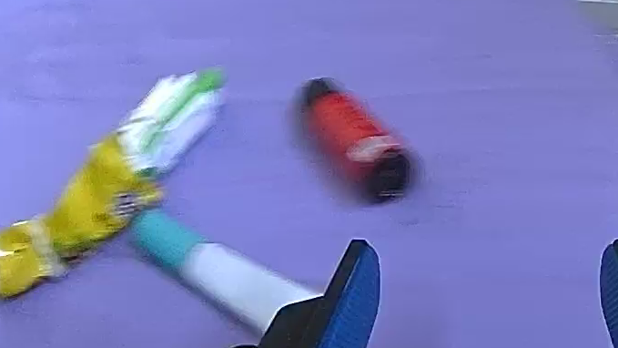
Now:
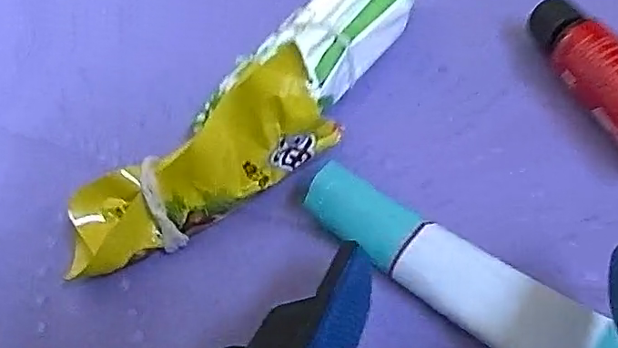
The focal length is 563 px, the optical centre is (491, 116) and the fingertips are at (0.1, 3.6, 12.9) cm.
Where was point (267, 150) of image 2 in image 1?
[105, 204]
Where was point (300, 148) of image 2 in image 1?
[129, 202]
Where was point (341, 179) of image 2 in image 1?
[160, 222]
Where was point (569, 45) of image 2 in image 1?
[319, 112]
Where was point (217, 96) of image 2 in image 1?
[81, 172]
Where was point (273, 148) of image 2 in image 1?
[110, 203]
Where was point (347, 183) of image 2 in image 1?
[164, 224]
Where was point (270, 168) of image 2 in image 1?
[113, 217]
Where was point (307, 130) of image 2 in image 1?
[132, 189]
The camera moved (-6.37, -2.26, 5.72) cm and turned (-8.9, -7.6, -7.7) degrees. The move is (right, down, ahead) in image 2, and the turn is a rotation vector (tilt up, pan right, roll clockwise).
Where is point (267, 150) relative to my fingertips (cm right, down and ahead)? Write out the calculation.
Same point in image 1: (105, 204)
Lens distortion: too large to triangulate
Depth by eye ~ 13.9 cm
Right of the camera ~ -5.9 cm
Down from the camera ~ 0.9 cm
Offset = (right, down, depth) - fingertips = (-5.9, 0.9, 13.9) - (0.1, 3.6, 12.9) = (-6.0, -2.7, 1.0) cm
Would closing now pinch that exact spot? no
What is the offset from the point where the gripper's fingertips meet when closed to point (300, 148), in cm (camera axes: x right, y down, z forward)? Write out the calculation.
Same point in image 1: (129, 202)
Lens distortion: too large to triangulate
Depth by eye ~ 14.6 cm
Right of the camera ~ -5.2 cm
Down from the camera ~ 0.9 cm
Offset = (right, down, depth) - fingertips = (-5.2, 0.9, 14.6) - (0.1, 3.6, 12.9) = (-5.3, -2.7, 1.7) cm
Would closing now pinch that exact spot? no
